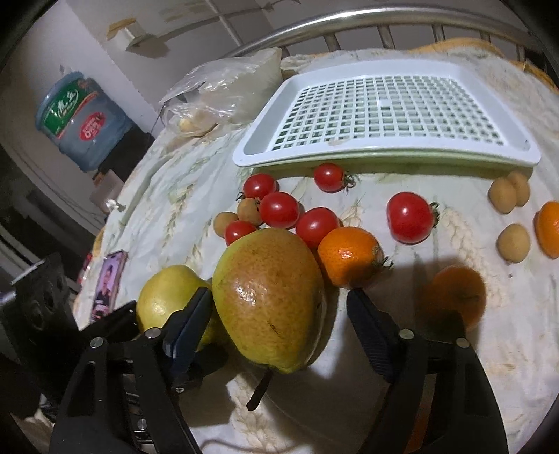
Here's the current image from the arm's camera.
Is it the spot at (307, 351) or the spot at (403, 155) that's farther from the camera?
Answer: spot at (403, 155)
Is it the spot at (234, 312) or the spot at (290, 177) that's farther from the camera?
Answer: spot at (290, 177)
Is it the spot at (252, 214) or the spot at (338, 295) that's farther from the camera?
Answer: spot at (252, 214)
